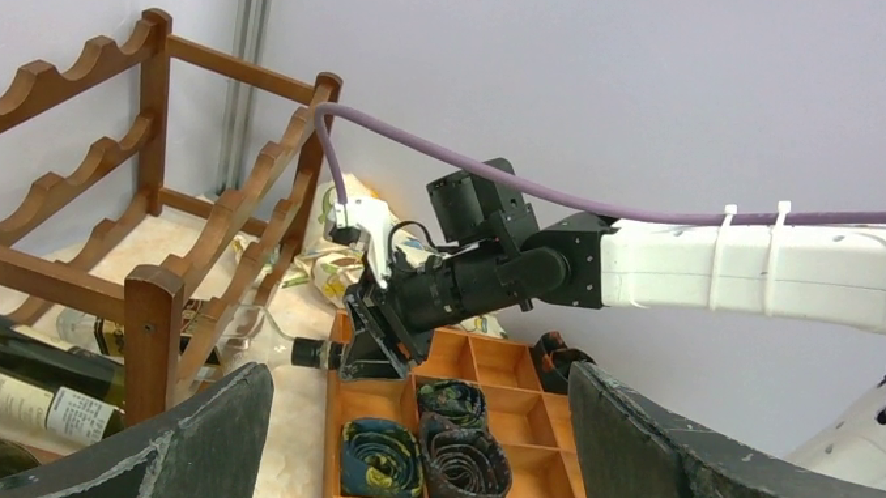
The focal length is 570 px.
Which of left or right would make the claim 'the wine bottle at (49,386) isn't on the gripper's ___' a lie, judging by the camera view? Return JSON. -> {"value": "left"}
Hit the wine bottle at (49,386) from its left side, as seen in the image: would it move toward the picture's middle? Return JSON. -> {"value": "yes"}
